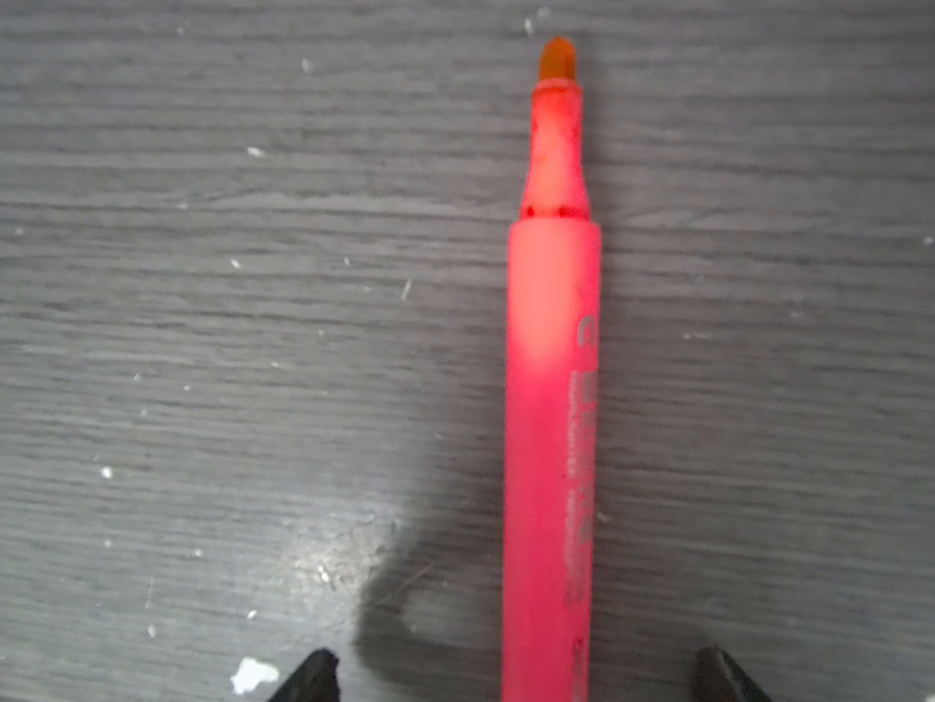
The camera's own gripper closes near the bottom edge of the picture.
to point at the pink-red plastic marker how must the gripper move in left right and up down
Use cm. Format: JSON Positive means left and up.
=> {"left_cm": -0.3, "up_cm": 4.6}
